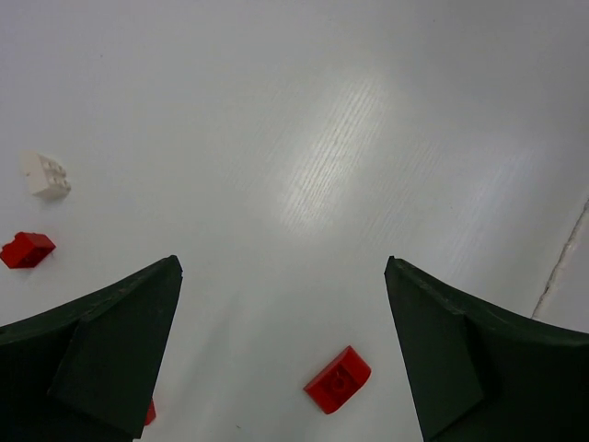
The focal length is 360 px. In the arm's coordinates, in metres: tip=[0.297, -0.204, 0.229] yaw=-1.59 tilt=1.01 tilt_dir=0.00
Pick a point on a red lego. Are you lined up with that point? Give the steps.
Red lego: at (342, 378)
Spot straight below the gripper: (298, 270)
Gap right in the image: about 0.042 m
Gap up in the image: about -0.101 m
Image right, in the arm's axes = (cos(yaw), sin(yaw)) = (cos(-1.59), sin(-1.59)) = (-0.019, -1.000)
Image up, in the arm's axes = (-sin(yaw), cos(yaw)) = (1.000, -0.019)
Move = gap right * image right + gap up * image up = 0.042 * (-0.019, -1.000) + (-0.101) * (1.000, -0.019) = (-0.102, -0.040) m
Target = tip + move = (0.297, -0.204) + (-0.102, -0.040) = (0.195, -0.244) m
Distance to move = sqrt((-0.102)^2 + (-0.040)^2) = 0.110 m
Lined up (within 0.02 m)? 0.110 >= 0.02, so no
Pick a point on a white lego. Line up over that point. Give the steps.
White lego: at (48, 183)
Spot straight below the gripper: (298, 270)
Gap right in the image: about -0.241 m
Gap up in the image: about 0.084 m
Image right, in the arm's axes = (cos(yaw), sin(yaw)) = (cos(-1.59), sin(-1.59)) = (-0.019, -1.000)
Image up, in the arm's axes = (-sin(yaw), cos(yaw)) = (1.000, -0.019)
Move = gap right * image right + gap up * image up = -0.241 * (-0.019, -1.000) + 0.084 * (1.000, -0.019) = (0.089, 0.239) m
Target = tip + move = (0.297, -0.204) + (0.089, 0.239) = (0.386, 0.035) m
Distance to move = sqrt(0.089^2 + 0.239^2) = 0.255 m
Already lined up (within 0.02 m)? 0.255 >= 0.02, so no
